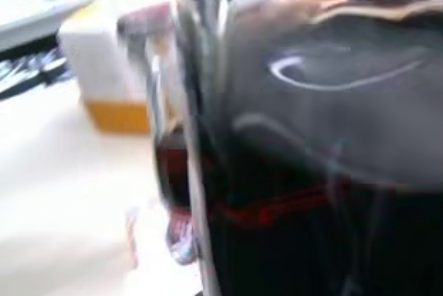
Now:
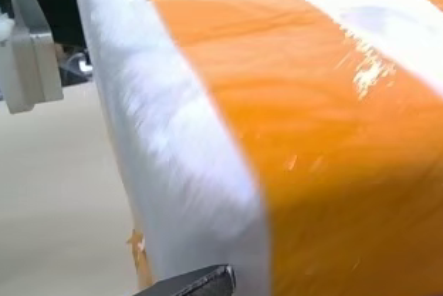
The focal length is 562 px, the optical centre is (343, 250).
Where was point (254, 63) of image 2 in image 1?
out of view
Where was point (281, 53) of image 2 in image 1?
out of view
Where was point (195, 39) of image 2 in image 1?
out of view
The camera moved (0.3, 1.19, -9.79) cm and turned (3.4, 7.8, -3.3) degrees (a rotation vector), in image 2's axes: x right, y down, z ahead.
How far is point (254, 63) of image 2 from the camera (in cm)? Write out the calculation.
Match in image 1: out of view, so can't triangulate
Depth by eye ≈ 12.3 cm
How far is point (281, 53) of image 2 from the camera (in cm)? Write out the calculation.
Match in image 1: out of view, so can't triangulate
Depth by eye ≈ 12.9 cm
